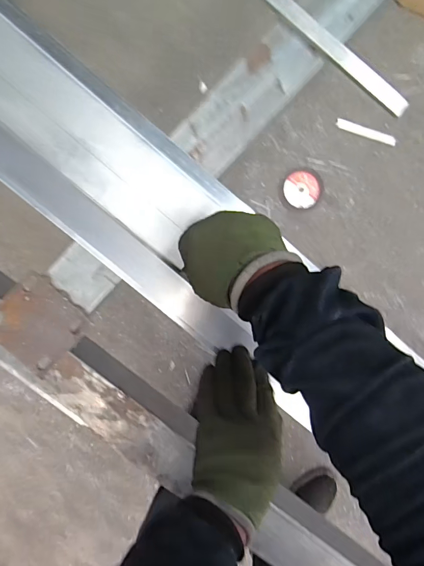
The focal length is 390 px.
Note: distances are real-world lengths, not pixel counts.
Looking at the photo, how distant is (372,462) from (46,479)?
3.527 feet

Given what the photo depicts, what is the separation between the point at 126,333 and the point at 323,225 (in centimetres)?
57.3

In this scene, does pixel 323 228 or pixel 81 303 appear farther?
pixel 323 228

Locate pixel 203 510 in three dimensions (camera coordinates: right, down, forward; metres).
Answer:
(-0.008, 0.211, 0.359)

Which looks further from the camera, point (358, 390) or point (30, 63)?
point (30, 63)

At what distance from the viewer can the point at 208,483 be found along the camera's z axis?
399 millimetres

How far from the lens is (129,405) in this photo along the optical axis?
0.54 meters

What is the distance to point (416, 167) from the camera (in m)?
0.96

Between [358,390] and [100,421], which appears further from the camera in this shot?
[100,421]

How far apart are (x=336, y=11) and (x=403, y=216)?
620 mm

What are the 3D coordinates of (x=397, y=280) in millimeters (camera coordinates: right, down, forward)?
(479, -7, 1001)

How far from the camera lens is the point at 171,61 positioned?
0.94m

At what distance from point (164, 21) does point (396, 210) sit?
2.354 ft

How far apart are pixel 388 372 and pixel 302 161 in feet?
2.60

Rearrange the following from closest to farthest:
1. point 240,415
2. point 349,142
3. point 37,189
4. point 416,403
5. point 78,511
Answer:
point 416,403, point 240,415, point 37,189, point 349,142, point 78,511

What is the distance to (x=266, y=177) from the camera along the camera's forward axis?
950mm

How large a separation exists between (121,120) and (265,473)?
42.5 centimetres

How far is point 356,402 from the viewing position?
0.25m

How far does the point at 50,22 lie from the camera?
935 mm

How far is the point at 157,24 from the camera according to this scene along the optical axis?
35.74 inches

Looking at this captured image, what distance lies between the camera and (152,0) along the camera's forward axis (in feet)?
2.91

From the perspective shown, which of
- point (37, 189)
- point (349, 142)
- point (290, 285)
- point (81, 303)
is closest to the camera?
point (290, 285)

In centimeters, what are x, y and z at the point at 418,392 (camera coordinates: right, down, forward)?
(12.9, 6.8, 24.2)
